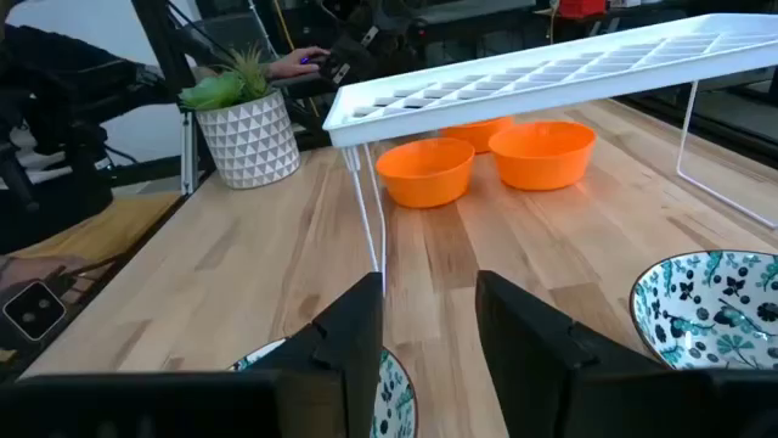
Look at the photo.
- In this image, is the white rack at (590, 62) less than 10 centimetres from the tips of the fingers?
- No
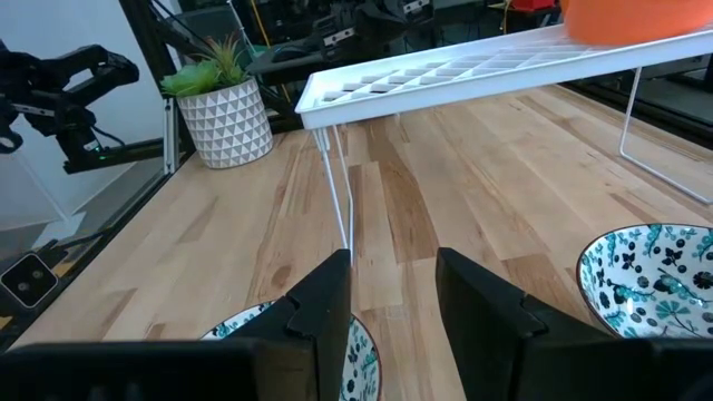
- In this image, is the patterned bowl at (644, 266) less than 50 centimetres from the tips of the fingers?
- Yes
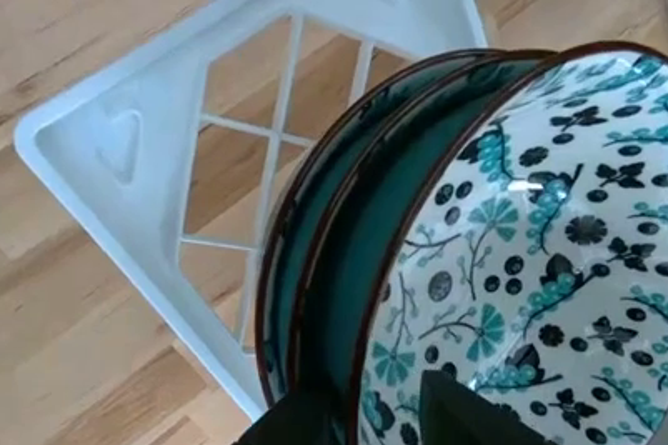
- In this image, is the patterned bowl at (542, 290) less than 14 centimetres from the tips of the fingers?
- Yes
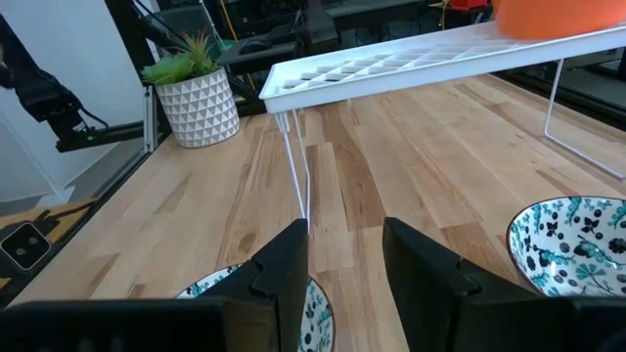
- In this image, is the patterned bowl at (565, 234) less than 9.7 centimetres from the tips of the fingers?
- No
